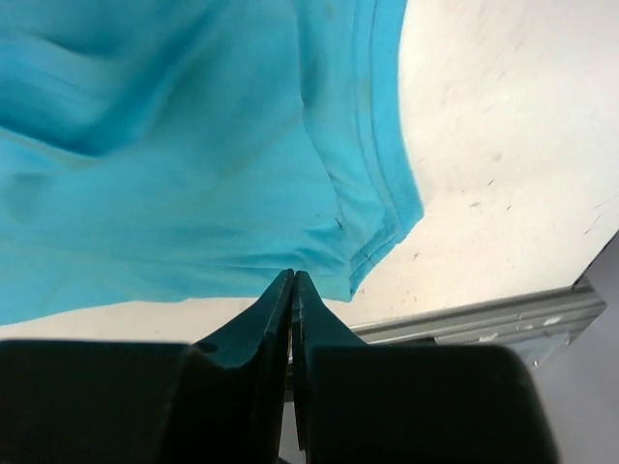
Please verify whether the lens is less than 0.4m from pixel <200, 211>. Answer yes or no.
yes
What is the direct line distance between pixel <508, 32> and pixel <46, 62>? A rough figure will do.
~0.19m
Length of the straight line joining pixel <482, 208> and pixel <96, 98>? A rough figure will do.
~0.23m
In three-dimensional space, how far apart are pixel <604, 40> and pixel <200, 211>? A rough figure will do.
~0.22m
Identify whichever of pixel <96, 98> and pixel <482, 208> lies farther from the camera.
pixel <482, 208>
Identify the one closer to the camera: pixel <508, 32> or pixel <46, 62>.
pixel <46, 62>
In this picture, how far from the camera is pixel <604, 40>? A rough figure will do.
~0.18m
